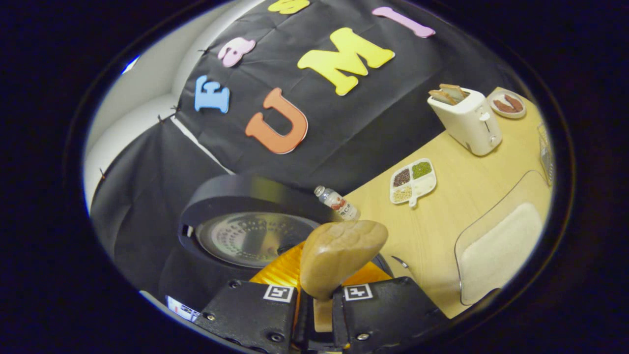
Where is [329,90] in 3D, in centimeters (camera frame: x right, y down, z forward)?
(5.5, -43.6, 57.6)

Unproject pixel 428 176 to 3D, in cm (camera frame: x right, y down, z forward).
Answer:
(33.5, -1.3, 38.8)

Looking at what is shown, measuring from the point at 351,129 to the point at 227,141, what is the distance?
0.675 meters

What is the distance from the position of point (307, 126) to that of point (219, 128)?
53.4cm

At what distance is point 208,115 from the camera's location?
2.372ft

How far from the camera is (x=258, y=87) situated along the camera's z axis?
0.612 meters

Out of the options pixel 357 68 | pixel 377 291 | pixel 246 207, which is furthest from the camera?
pixel 357 68

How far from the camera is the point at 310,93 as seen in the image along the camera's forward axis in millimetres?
599

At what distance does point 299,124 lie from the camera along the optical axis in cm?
67.4

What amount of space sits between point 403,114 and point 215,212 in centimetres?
71.1

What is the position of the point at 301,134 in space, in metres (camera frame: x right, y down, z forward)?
(-0.067, -0.236, 0.696)

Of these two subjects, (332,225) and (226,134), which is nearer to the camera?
(332,225)

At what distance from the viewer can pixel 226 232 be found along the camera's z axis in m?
0.172

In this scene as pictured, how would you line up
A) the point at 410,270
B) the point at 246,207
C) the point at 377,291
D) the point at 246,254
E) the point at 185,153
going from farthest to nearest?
the point at 185,153
the point at 410,270
the point at 246,254
the point at 246,207
the point at 377,291

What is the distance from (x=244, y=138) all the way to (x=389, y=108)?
0.723 m

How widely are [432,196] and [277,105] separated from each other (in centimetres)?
72.9

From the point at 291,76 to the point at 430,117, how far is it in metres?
0.652

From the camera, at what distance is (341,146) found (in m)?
0.689

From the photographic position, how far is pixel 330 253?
6.3cm

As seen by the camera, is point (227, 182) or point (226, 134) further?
point (226, 134)

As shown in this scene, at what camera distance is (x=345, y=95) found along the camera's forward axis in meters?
0.575

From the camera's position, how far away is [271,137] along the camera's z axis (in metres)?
0.729

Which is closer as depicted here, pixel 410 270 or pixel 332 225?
pixel 332 225
